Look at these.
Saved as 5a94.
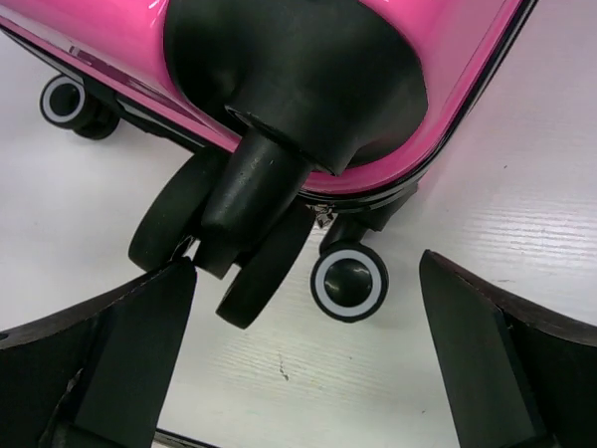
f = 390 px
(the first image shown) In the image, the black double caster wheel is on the left.
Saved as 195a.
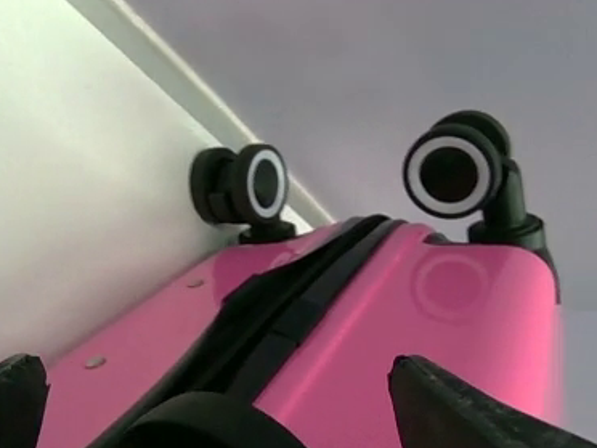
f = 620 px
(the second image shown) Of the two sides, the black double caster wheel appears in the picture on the right.
